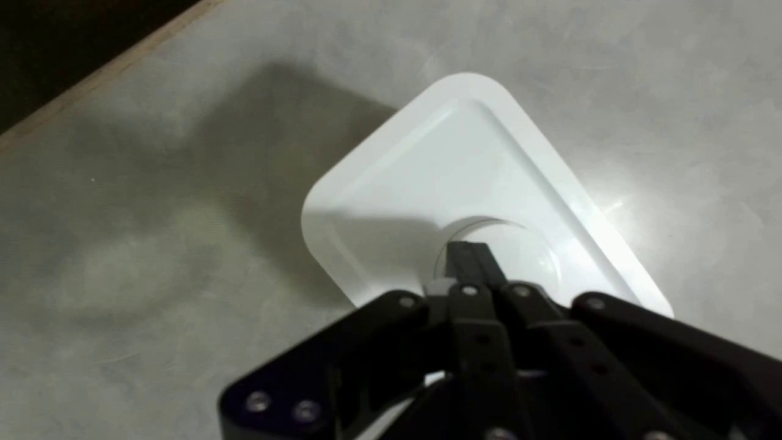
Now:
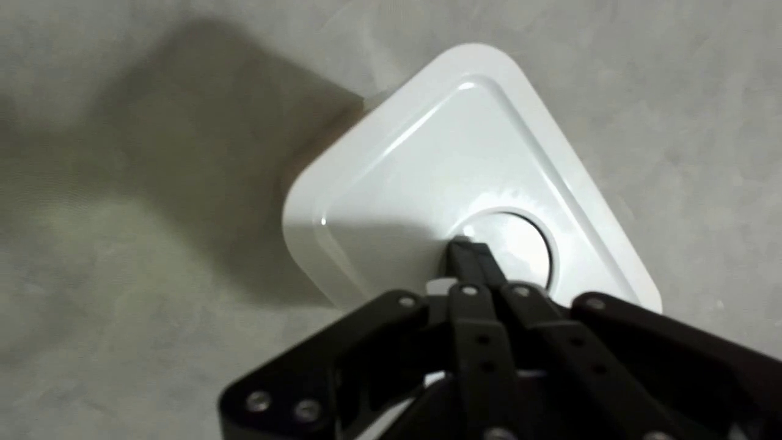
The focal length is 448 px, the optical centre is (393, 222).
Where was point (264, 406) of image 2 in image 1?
on the gripper
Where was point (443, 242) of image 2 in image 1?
moved
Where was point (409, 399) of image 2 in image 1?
on the gripper
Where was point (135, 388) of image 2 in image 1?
hidden
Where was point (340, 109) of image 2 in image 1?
hidden
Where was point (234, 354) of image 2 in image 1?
hidden
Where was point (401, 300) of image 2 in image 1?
on the gripper
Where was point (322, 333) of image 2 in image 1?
on the gripper
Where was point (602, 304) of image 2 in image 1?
on the gripper
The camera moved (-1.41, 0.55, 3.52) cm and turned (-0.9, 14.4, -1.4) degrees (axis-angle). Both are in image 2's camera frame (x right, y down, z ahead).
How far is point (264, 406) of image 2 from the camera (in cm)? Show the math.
In image 1: it moves with the camera, so can't triangulate
Depth ≈ 8.4 cm
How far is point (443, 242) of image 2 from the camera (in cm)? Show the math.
In image 1: it moved, so can't triangulate
Depth ≈ 17.4 cm
